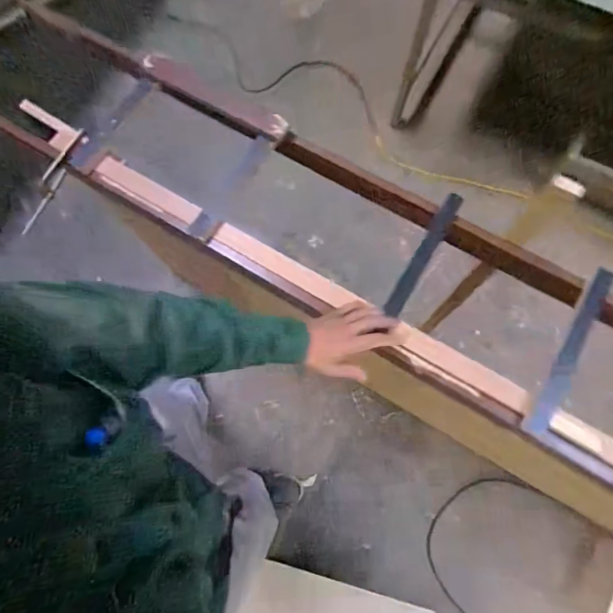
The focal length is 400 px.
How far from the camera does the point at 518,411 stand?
0.657 meters

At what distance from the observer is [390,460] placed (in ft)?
4.403

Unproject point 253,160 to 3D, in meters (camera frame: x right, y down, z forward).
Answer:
(-0.193, -0.532, 1.451)

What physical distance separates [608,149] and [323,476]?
4.809 ft

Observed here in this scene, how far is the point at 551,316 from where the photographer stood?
1.353m

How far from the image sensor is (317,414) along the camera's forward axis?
136.7 cm

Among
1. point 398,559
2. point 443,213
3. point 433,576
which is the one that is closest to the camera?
point 443,213

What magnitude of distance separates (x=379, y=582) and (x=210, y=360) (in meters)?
1.098

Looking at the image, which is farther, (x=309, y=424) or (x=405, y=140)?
(x=405, y=140)

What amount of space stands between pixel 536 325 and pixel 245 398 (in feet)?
3.408

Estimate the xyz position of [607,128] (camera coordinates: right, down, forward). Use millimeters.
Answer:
(1011, -599, 1337)

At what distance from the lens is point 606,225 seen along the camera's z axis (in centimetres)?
150.1

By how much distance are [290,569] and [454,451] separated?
0.644m

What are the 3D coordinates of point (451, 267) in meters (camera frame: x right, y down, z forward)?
(0.513, -0.138, 1.404)

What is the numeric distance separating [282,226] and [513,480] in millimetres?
1193

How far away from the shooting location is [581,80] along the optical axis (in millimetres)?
1353

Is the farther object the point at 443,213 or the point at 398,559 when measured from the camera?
the point at 398,559

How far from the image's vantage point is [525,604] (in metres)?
1.273

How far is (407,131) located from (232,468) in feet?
5.129

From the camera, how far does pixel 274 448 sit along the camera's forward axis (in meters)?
1.329

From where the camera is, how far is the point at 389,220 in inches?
59.54

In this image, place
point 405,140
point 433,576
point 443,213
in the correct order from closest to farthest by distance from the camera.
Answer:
point 443,213
point 433,576
point 405,140
